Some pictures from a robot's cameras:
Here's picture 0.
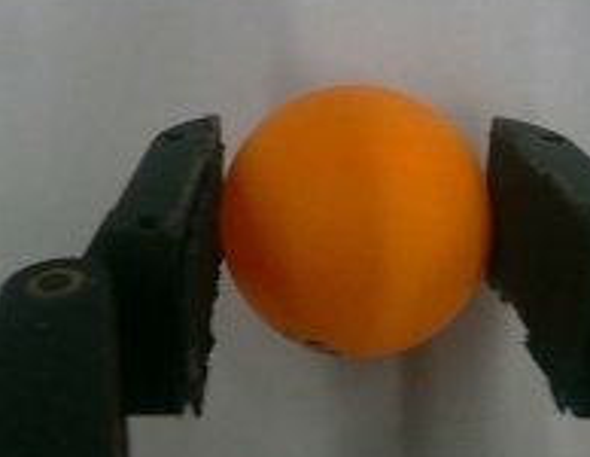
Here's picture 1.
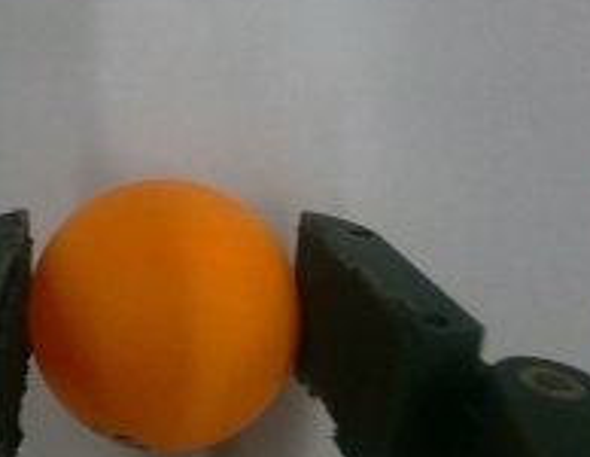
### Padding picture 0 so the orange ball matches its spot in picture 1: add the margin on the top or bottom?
Top

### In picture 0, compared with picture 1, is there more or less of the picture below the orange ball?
More

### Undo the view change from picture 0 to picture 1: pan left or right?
Left

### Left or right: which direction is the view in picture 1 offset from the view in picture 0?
Right

